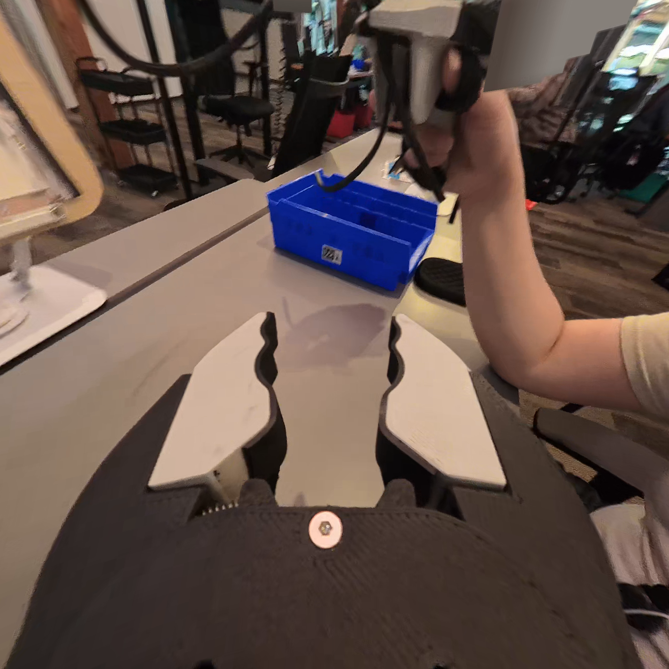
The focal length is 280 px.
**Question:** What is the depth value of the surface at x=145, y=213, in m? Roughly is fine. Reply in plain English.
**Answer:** 2.0 m from the camera.

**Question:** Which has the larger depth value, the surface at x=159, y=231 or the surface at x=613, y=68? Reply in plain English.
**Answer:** It's the surface at x=613, y=68.

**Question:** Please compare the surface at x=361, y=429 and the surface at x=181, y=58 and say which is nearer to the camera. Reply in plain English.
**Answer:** The surface at x=361, y=429 is closest.

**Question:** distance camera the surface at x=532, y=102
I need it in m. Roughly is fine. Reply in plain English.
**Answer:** It's 1.5 m away.

